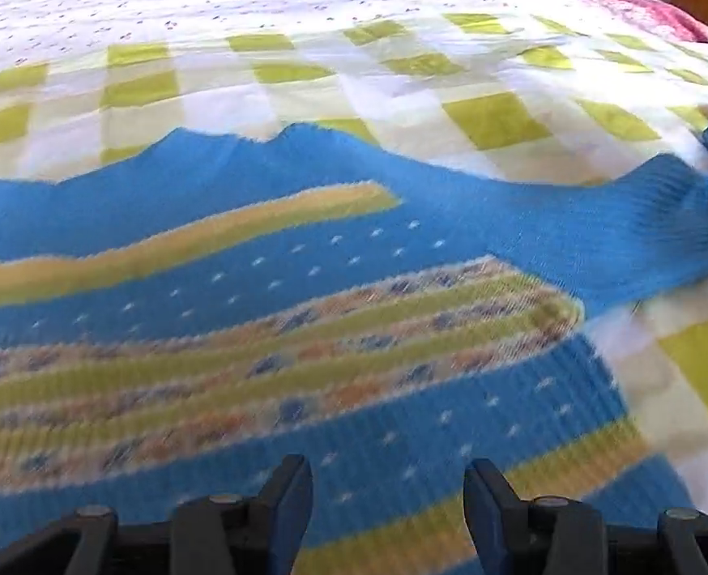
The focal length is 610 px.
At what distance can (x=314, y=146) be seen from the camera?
12.44 inches

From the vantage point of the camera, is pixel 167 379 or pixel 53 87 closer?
pixel 167 379

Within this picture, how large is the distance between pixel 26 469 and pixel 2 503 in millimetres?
14

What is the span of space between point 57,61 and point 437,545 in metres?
0.51

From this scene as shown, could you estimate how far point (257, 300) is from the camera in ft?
0.79

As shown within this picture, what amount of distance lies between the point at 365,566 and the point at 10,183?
0.26 m

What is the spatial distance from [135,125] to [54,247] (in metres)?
0.13

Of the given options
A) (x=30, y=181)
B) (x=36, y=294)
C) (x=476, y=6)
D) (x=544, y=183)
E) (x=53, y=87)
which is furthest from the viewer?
(x=476, y=6)

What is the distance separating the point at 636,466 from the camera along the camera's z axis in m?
0.19

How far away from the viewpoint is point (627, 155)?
36.5cm

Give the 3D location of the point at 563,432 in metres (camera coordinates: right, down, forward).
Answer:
(0.074, 0.051, 0.201)

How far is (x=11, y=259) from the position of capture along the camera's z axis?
0.24 m

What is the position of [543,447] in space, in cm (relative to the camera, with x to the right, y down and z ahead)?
(6.5, 5.5, 19.6)

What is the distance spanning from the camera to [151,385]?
19.8cm

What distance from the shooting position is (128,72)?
0.43m

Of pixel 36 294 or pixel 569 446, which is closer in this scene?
pixel 569 446

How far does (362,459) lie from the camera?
18.7cm

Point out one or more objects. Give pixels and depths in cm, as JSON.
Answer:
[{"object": "sweater", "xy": [191, 368], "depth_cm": 20.6}, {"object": "bed", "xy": [304, 12], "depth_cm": 58.2}]
